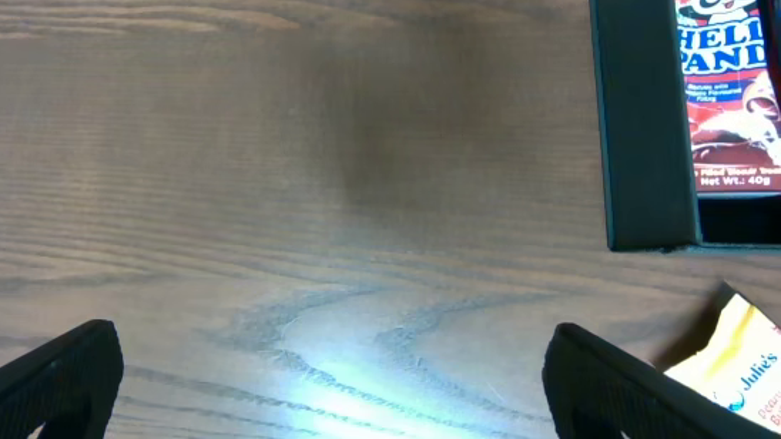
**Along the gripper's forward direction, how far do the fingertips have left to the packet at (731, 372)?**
about 11 centimetres

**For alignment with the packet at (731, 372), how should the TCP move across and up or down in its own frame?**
right 22 centimetres / down 13 centimetres

